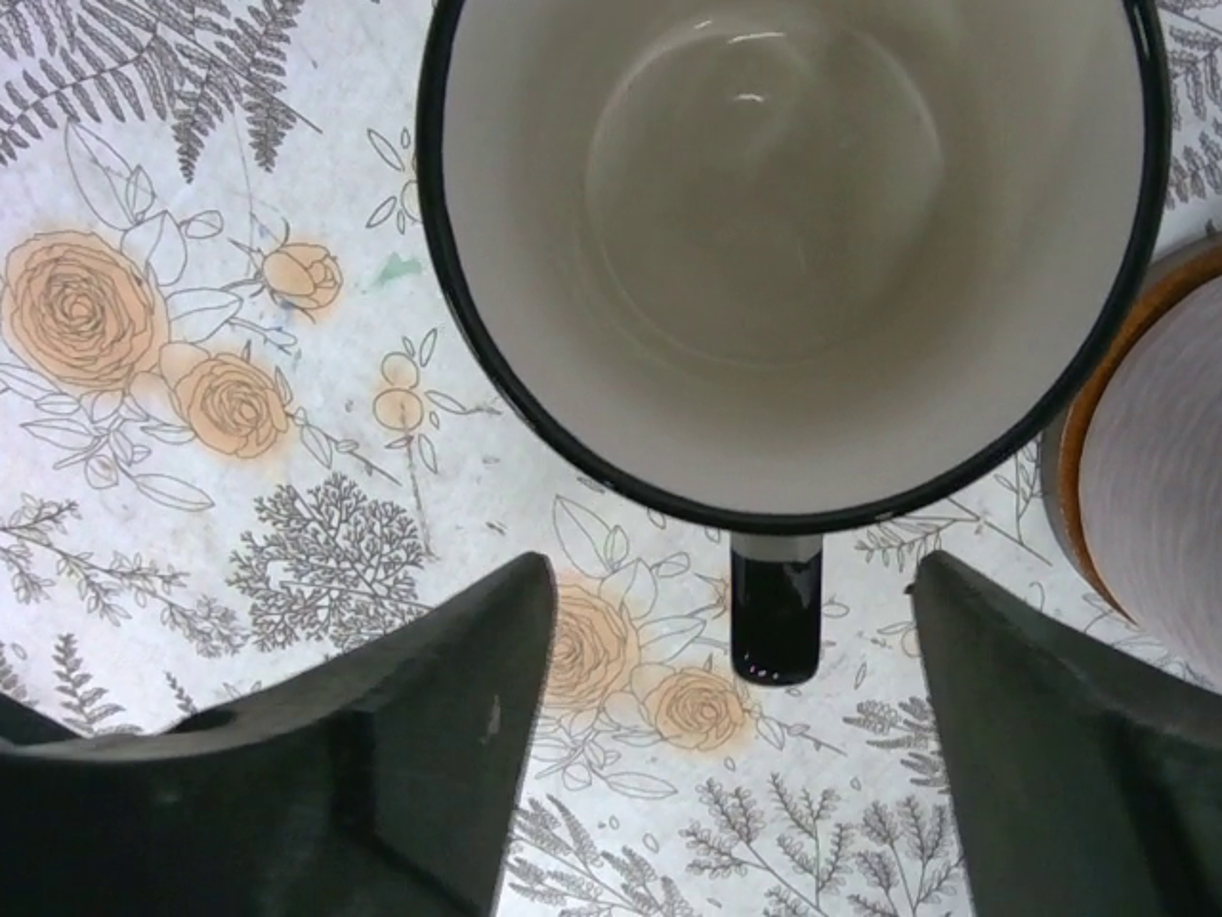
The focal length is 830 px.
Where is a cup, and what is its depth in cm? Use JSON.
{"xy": [793, 209], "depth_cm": 18.6}
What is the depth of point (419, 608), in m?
0.226
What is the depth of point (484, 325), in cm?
9.9
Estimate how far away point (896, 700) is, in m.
0.234
